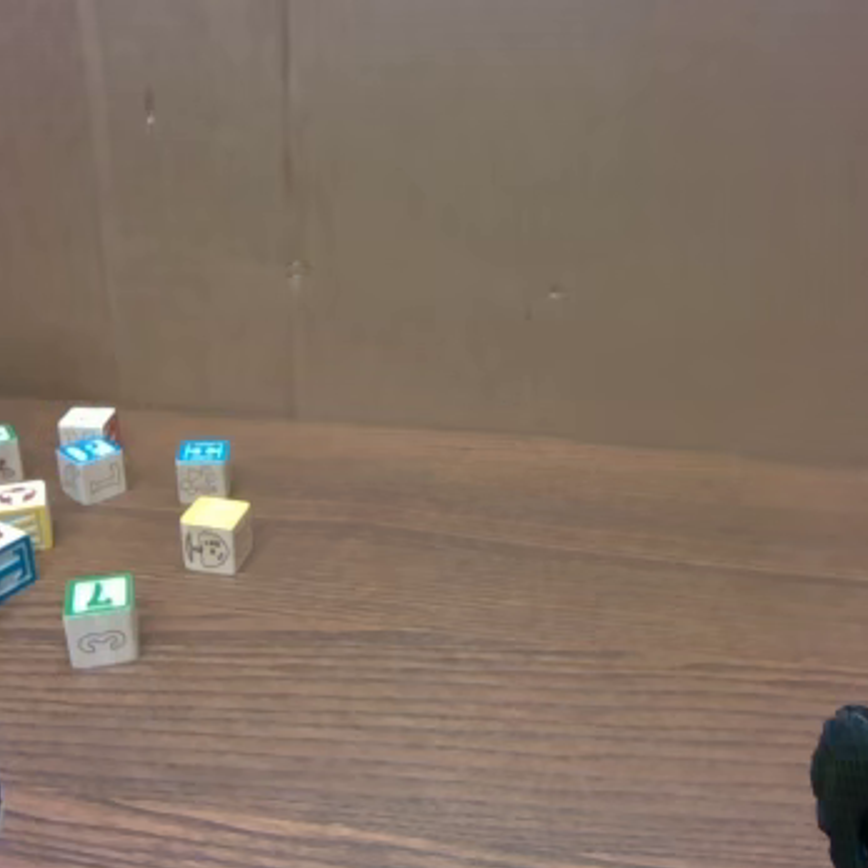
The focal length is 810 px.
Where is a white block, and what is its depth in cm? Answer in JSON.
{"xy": [88, 459], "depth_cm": 50.2}
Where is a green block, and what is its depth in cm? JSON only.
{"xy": [98, 591], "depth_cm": 37.9}
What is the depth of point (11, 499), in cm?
45.4
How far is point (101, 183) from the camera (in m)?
0.589
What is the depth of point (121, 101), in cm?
56.3
